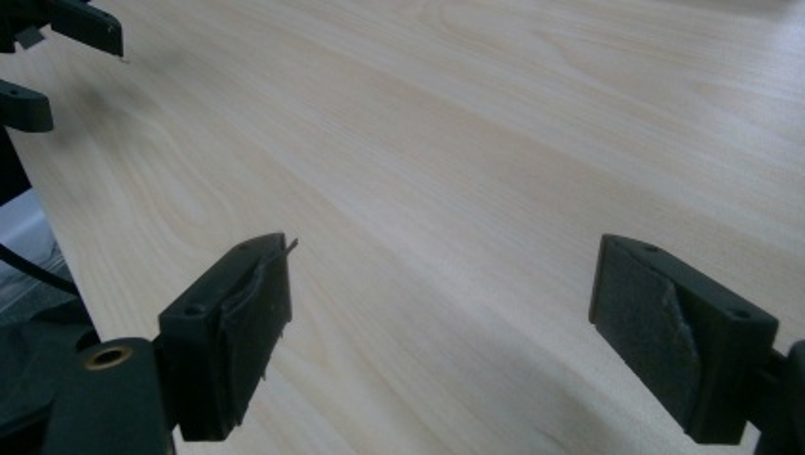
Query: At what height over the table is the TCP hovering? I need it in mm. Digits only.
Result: 39
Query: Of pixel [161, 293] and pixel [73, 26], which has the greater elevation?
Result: pixel [73, 26]
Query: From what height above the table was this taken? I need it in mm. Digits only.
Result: 134
